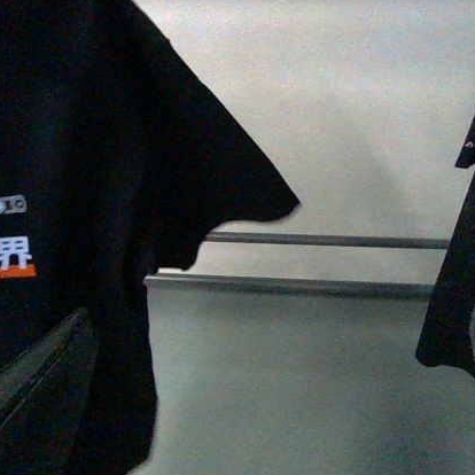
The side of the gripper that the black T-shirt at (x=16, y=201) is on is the left.
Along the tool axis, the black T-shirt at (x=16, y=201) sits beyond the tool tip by 25.7 centimetres.
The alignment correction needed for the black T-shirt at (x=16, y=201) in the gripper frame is 19.1 centimetres left and 11.2 centimetres down.
